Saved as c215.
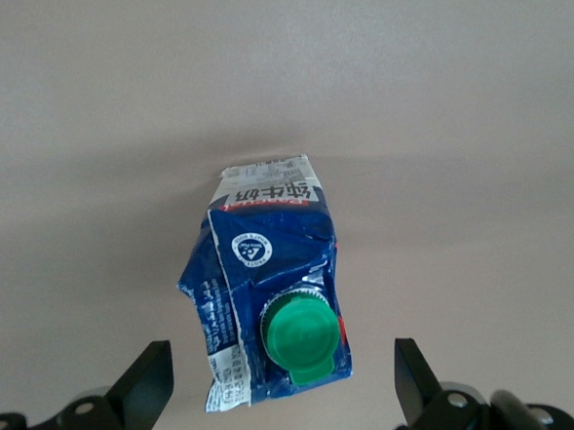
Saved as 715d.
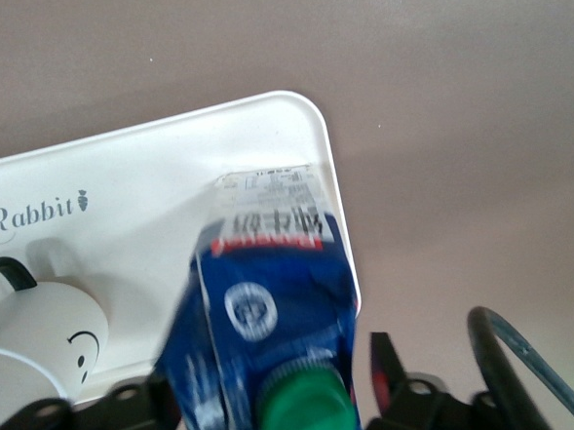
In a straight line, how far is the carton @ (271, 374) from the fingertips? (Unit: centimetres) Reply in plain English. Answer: 5.1 cm away.
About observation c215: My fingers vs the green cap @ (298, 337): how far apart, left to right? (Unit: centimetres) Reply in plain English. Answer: Estimate: 0.7 cm right.
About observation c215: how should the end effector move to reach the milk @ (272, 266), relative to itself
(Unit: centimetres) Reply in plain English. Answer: 0.4 cm left, 3.7 cm up and 0.5 cm back.
